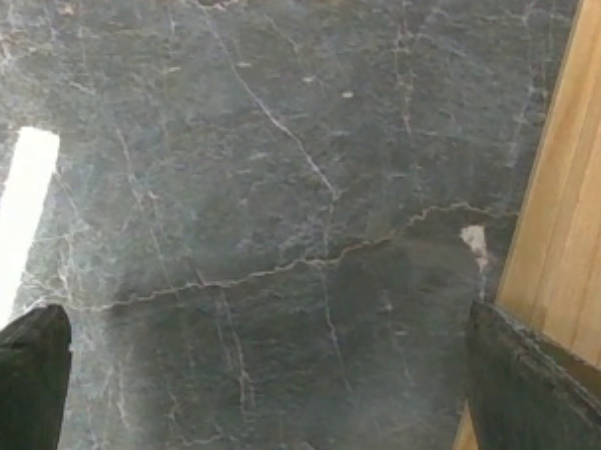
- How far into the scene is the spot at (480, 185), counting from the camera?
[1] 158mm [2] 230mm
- 1
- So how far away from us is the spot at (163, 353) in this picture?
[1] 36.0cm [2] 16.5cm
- 2
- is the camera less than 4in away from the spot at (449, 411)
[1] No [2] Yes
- 1
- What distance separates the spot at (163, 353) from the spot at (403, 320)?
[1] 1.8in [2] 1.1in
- 1
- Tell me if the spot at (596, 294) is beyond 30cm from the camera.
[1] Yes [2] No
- 2
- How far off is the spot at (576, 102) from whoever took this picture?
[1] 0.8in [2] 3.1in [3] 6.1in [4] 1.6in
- 3
